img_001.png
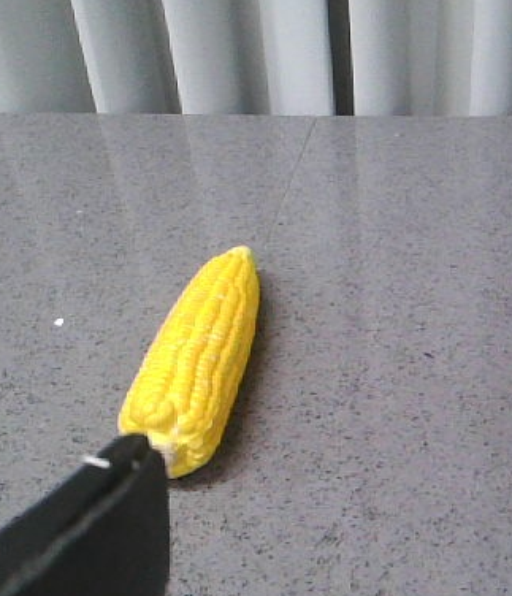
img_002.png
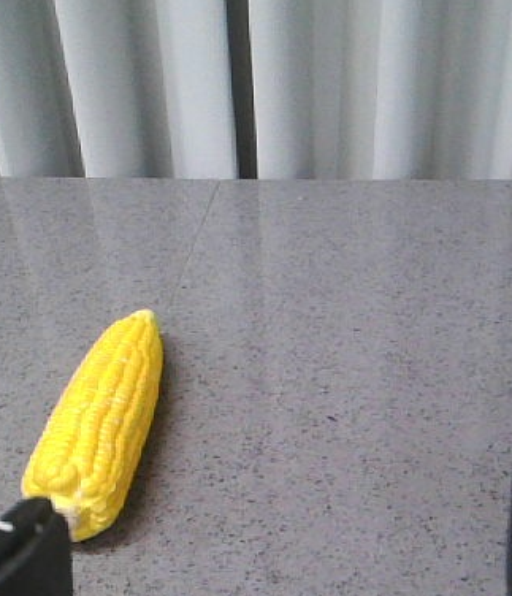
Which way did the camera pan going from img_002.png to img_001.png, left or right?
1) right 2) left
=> 2) left
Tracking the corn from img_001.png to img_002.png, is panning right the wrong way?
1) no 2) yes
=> 2) yes
